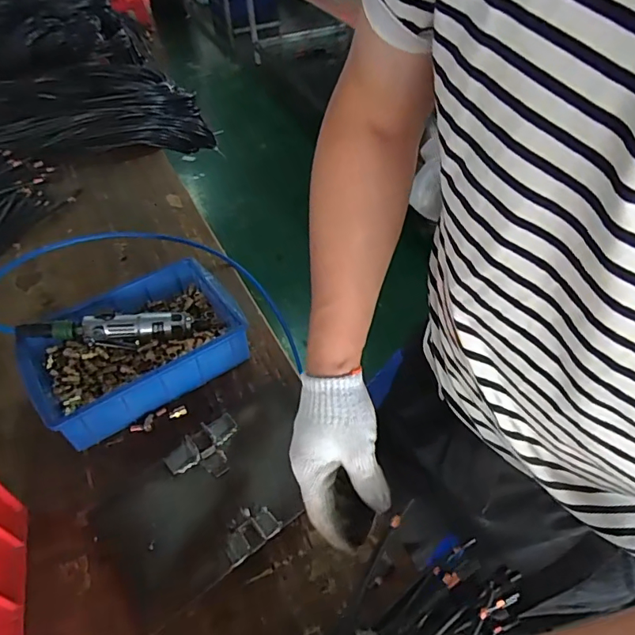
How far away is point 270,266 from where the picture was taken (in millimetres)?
1937

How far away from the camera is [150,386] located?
651 millimetres

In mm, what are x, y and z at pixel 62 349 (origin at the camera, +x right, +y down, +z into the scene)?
(-382, 47, 714)

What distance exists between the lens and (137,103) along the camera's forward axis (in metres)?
1.258

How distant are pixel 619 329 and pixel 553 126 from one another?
0.104 m

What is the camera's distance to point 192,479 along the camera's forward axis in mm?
604

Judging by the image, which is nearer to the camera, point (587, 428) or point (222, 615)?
point (587, 428)

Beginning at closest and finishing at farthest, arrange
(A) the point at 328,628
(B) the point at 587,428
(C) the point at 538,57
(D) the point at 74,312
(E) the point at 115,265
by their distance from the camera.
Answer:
(C) the point at 538,57 < (B) the point at 587,428 < (A) the point at 328,628 < (D) the point at 74,312 < (E) the point at 115,265

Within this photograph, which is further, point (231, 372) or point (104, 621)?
point (231, 372)

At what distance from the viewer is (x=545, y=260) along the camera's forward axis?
9.95 inches

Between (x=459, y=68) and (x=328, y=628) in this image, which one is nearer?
(x=459, y=68)

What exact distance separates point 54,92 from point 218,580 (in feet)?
4.025

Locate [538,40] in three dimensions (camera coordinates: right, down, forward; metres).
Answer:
(0.094, -0.118, 0.202)

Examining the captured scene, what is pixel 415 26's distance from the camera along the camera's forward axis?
28.7cm

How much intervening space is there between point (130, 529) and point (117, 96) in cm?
111.3

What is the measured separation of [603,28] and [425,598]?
0.515 m

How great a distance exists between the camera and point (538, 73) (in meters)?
0.208

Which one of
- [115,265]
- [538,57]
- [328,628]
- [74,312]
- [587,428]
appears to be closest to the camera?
[538,57]

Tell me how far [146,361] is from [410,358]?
392 mm

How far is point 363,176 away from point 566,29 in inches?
8.96

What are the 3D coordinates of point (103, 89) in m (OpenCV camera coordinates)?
(-0.559, -0.596, 1.244)

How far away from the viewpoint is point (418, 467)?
0.651 meters

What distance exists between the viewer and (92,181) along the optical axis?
1.112m
